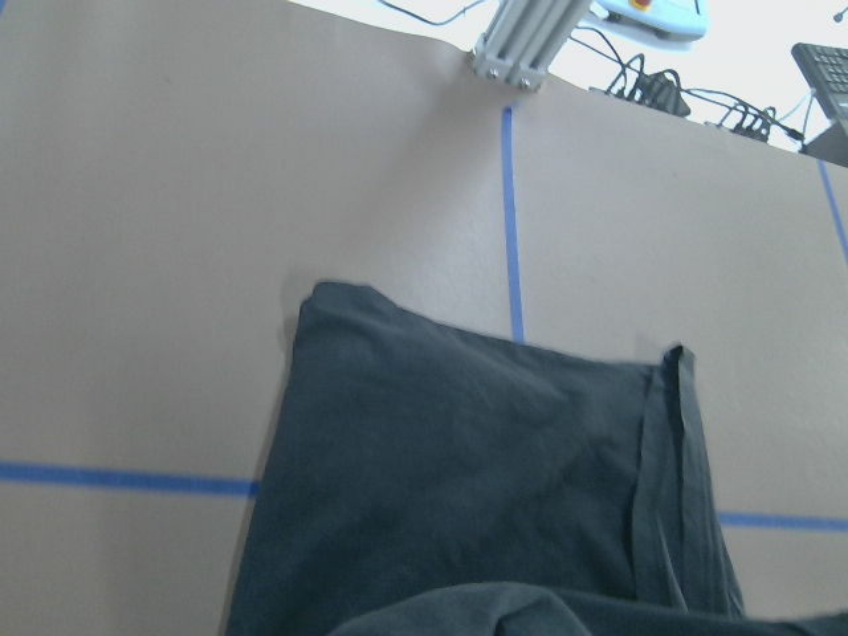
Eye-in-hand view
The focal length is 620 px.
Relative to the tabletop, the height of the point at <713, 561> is 2.1cm.
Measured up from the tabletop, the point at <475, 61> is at 1.5cm.
